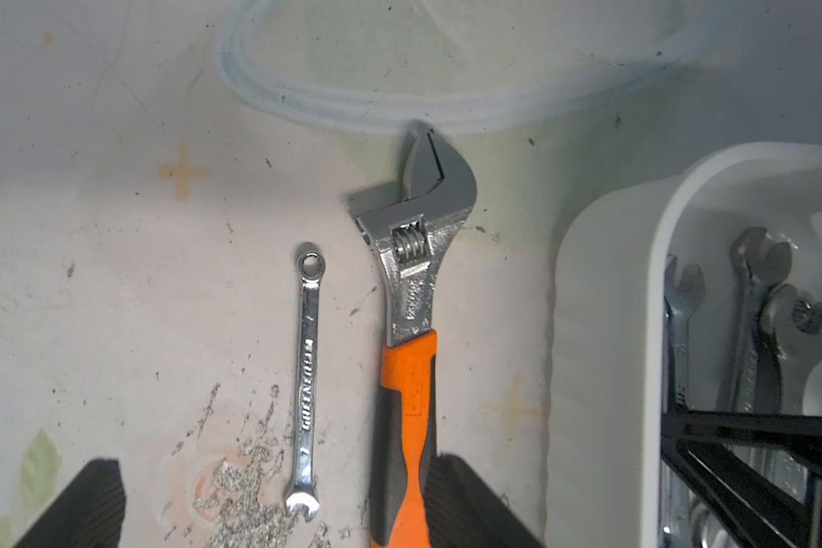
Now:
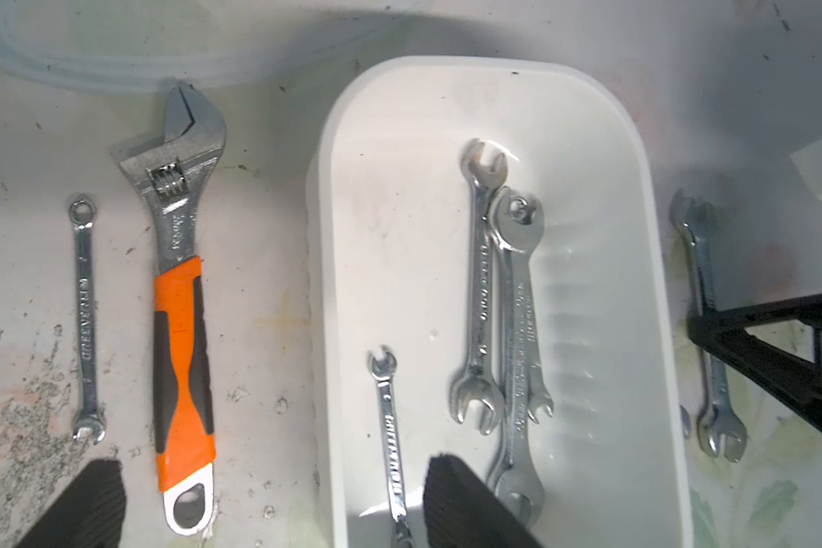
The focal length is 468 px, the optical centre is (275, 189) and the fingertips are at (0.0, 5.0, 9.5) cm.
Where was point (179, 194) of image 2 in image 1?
[420, 257]
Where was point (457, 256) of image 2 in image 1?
[716, 359]
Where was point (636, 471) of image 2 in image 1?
out of view
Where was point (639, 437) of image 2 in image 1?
out of view
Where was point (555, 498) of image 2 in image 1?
out of view
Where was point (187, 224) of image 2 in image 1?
[425, 292]
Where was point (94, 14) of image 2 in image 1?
[335, 41]
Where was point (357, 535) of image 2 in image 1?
out of view
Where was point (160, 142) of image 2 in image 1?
[402, 196]
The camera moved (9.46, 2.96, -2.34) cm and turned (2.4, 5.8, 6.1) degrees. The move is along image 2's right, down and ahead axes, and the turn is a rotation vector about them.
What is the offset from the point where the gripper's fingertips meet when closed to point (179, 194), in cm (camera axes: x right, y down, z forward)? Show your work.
Match in image 1: (420, 257)
Lens distortion: small
Corrected for the turn = (420, 257) rotated by (-2.4, -5.8, -6.1) degrees = (378, 262)
Disparity in x = 378 - 179 = 199 px
Pixels from centre = 378 - 275 = 103 px
Depth = (focal length * move right - pixels from centre * move ahead) / disparity = (468 * 9.46 - 103 * (-2.34)) / 199 = (4427.28 - (-241.02)) / 199 = 4668.3 / 199 = 23.5 cm
Right of the camera = (x - centre x) * depth / focal length = (179 - 275) * 23.5 / 468 = -4.8 cm
Down from the camera = (y - centre y) * depth / focal length = (194 - 189) * 23.5 / 468 = 0.3 cm
From the fingertips = (right, down, depth) - fingertips = (-4.8, 0.3, 23.5) - (0.0, 5.0, 9.5) = (-4.8, -4.7, 14.0) cm
Is that point where the fingertips would close? no
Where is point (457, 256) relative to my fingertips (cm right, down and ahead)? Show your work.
Match in image 1: (716, 359)
Lens distortion: small
Corrected for the turn = (716, 359) rotated by (-2.4, -5.8, -6.1) degrees = (654, 324)
Disparity in x = 654 - 457 = 197 px
Pixels from centre = 654 - 275 = 379 px
Depth = (focal length * move right - pixels from centre * move ahead) / disparity = (468 * 9.46 - 379 * (-2.34)) / 197 = (4427.28 - (-886.86)) / 197 = 5314.14 / 197 = 27.0 cm
Right of the camera ≈ 10.5 cm
Down from the camera ≈ 3.6 cm
From the fingertips = (right, down, depth) - fingertips = (10.5, 3.6, 27.0) - (0.0, 5.0, 9.5) = (10.5, -1.4, 17.5) cm
Is that point where the fingertips would close? no
